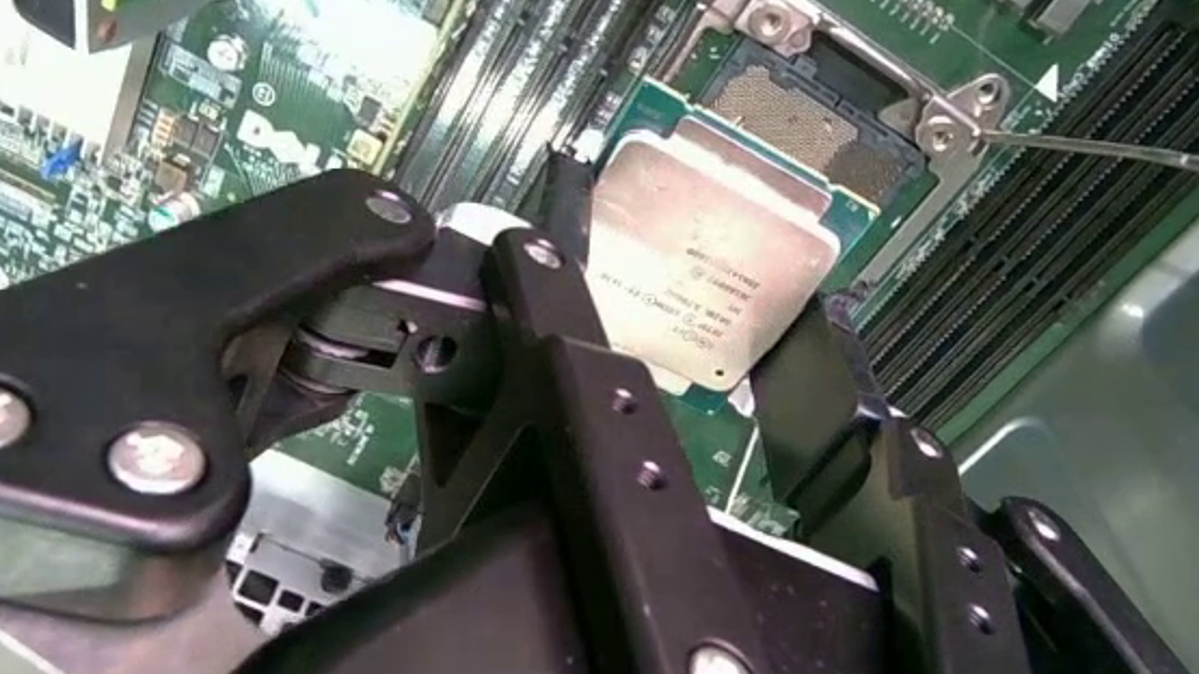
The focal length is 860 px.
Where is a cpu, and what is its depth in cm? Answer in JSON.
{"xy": [705, 262], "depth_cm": 14.5}
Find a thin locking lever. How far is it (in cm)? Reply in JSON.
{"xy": [1139, 152], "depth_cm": 14.9}
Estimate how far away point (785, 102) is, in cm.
18.9
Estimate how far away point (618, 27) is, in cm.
18.3
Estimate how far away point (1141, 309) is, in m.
0.210
